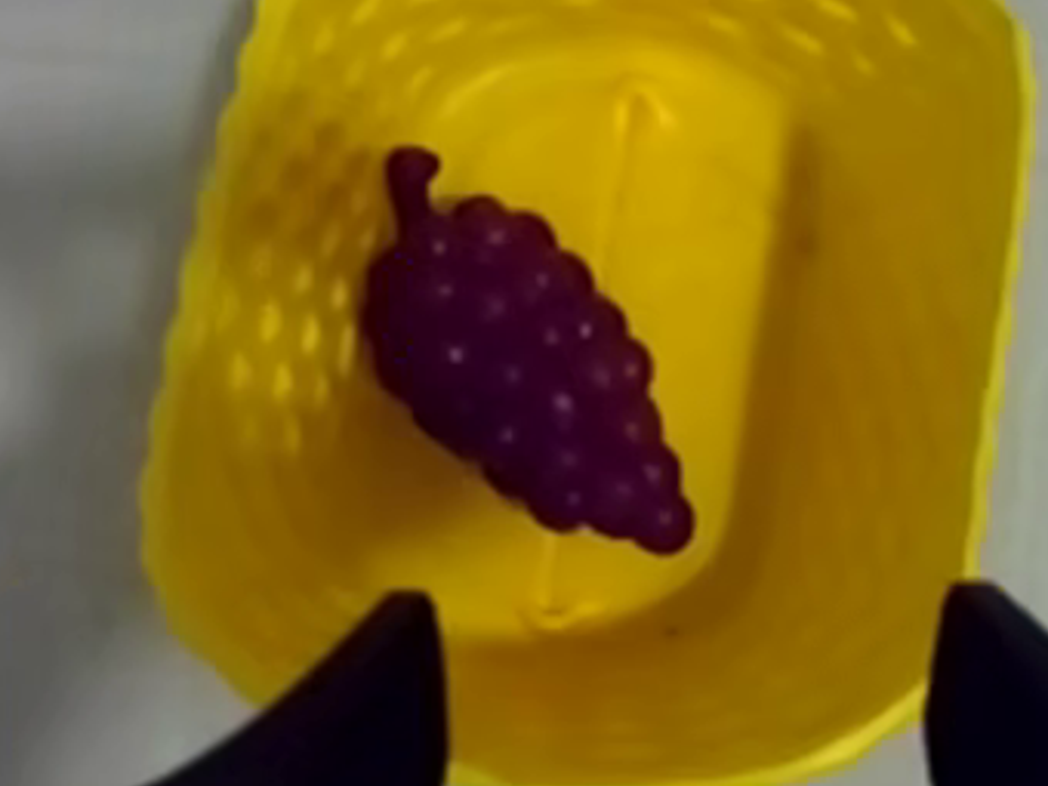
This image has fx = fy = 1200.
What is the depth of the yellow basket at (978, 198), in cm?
27.7
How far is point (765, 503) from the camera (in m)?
0.364
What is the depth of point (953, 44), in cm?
29.7
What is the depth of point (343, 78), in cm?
31.9
